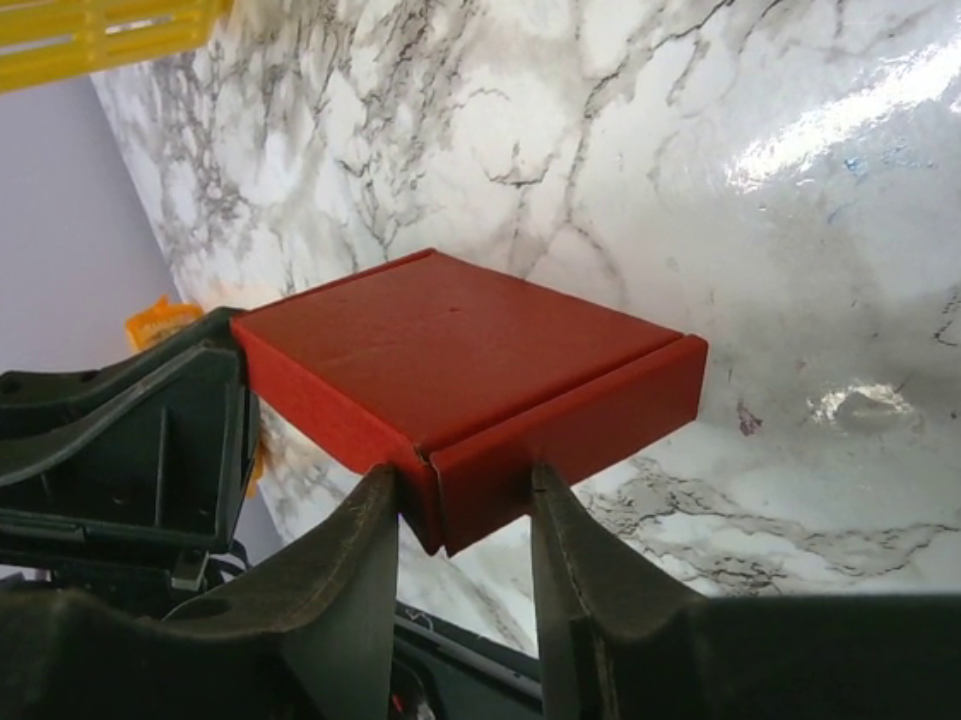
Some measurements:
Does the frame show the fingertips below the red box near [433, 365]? yes
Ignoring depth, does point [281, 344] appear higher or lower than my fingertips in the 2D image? higher
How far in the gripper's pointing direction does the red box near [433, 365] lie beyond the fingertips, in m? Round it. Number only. 0.03
